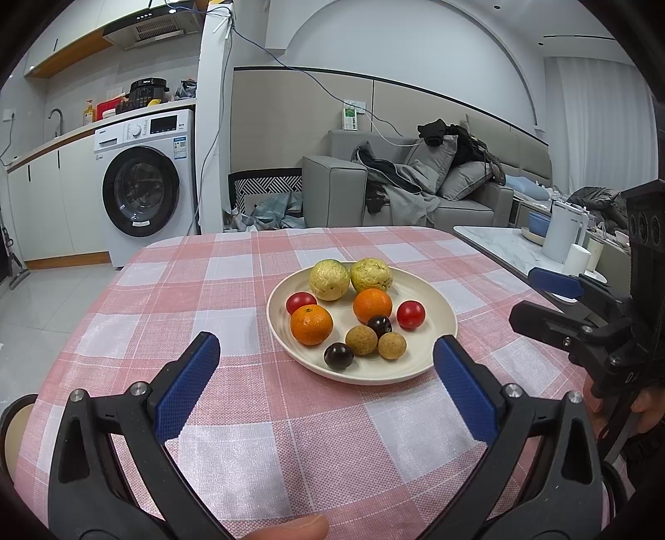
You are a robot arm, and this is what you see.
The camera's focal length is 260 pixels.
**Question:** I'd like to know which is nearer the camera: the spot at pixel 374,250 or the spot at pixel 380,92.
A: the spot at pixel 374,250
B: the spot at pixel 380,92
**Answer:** A

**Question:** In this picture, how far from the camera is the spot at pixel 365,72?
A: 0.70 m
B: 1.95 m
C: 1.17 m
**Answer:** B

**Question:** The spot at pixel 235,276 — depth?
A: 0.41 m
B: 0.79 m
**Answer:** A

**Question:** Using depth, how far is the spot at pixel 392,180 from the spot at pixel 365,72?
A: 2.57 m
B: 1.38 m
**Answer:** B

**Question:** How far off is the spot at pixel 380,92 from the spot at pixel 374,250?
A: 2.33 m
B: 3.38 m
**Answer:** A

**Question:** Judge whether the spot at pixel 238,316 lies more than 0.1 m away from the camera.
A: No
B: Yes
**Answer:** B

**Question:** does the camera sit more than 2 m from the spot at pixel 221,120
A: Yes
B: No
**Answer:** B

